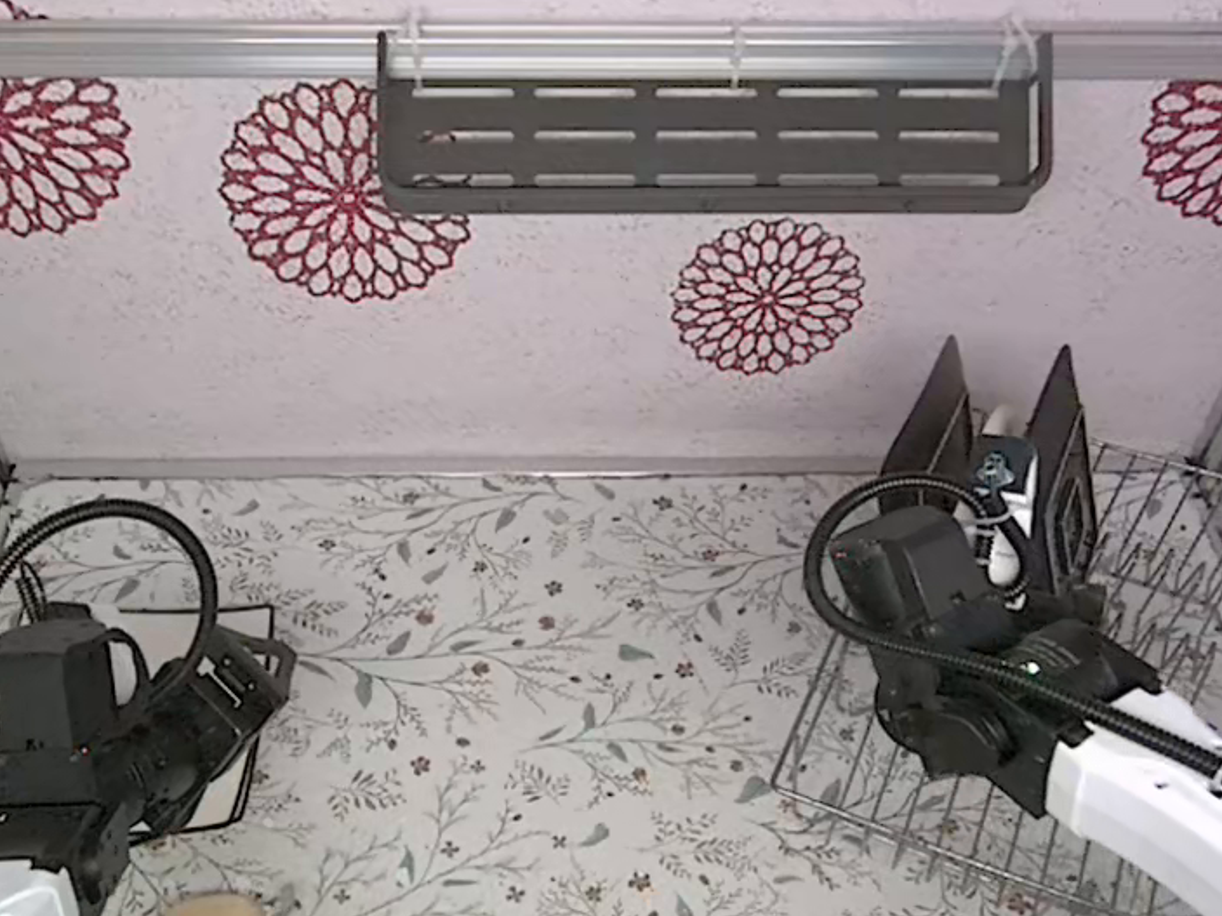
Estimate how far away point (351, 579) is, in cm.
115.6
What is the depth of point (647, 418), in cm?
124.8
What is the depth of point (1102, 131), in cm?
102.3
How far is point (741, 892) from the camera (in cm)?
96.1
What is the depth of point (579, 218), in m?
1.082
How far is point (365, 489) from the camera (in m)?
1.224
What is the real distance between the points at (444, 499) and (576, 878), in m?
0.408
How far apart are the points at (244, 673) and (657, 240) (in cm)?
54.8
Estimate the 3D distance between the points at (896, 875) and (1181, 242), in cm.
59.8
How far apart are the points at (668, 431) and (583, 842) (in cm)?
44.9
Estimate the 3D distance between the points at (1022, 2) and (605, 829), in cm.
68.2
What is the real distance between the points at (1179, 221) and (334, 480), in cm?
77.5
